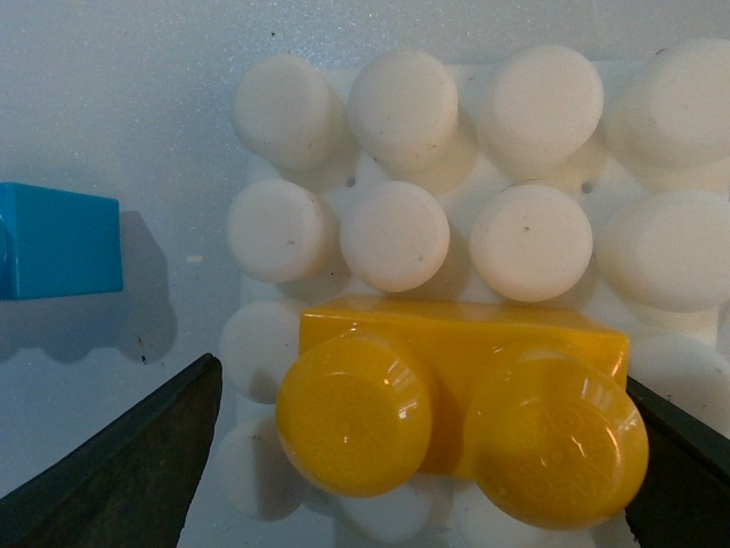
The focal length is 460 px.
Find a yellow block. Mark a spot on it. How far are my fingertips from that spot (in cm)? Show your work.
Where the fingertips would meet: pixel (404, 376), depth ~ 10.2 cm
Yellow block: pixel (503, 396), depth ~ 6.8 cm
Forward = object depth - fingertip depth = 6.8 - 10.2 = -3.4 cm
Right of the fingertips ~ 1.2 cm
Down from the fingertips ~ -0.4 cm
Total distance = sqrt(forward**2 + right**2 + down**2) = sqrt((-3.4)**2 + 1.2**2 + (-0.4)**2) = 3.6 cm
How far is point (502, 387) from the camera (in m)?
0.07
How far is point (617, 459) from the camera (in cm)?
6.3
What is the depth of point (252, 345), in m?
0.11
